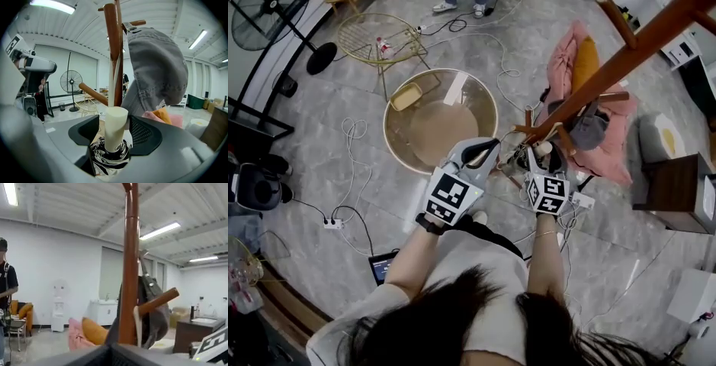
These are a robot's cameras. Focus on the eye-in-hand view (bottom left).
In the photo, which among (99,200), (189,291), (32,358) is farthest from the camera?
(189,291)

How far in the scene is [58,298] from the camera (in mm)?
2870

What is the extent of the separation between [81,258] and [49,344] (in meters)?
2.336

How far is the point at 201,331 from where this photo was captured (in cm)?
119.1

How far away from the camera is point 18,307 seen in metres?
2.272

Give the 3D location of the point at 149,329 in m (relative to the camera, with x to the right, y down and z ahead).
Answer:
(0.082, 0.122, 0.262)

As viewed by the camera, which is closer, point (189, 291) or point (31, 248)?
point (31, 248)

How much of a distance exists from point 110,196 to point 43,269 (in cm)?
228.8

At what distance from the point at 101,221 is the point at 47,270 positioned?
189.2 centimetres

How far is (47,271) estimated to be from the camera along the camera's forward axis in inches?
116.35

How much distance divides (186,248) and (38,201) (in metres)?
4.829

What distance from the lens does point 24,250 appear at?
2703mm

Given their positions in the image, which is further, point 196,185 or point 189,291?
point 189,291

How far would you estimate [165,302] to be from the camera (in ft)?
0.692

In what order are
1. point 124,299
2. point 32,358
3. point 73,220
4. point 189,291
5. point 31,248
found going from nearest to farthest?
point 124,299 → point 32,358 → point 31,248 → point 73,220 → point 189,291

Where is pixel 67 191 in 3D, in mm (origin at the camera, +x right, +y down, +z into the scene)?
(-846, -1595, 2095)

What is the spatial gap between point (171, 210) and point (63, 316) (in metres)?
3.463

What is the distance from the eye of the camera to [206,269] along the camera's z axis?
451.4 cm

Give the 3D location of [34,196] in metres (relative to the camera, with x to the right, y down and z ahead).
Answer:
(-1.575, -1.619, 2.081)

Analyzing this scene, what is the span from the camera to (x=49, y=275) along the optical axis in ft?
9.734

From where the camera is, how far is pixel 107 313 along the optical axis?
3247 mm

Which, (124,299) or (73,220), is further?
(73,220)

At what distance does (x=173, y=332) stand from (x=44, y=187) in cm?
446.3
